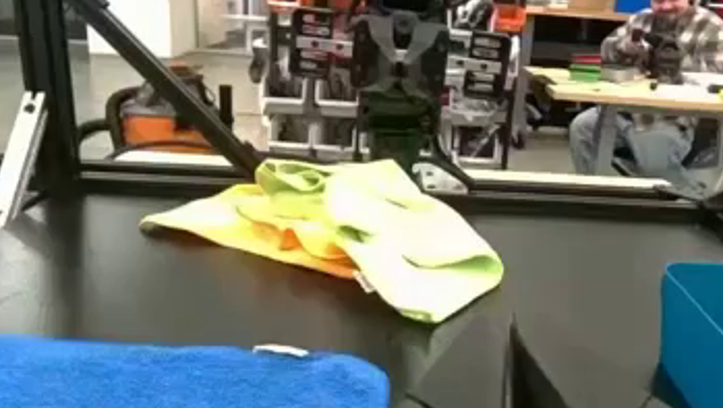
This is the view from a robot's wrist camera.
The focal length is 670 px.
Less than 130 cm between the lens and the spot at pixel [608, 222]?
Yes
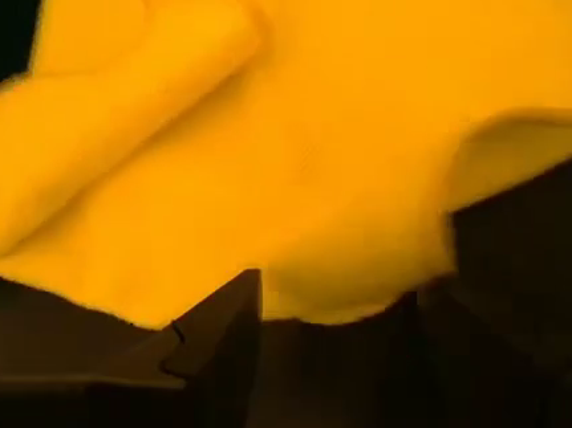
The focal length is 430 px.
Less than 20 cm between the lens and the spot at pixel [451, 371]?
Yes
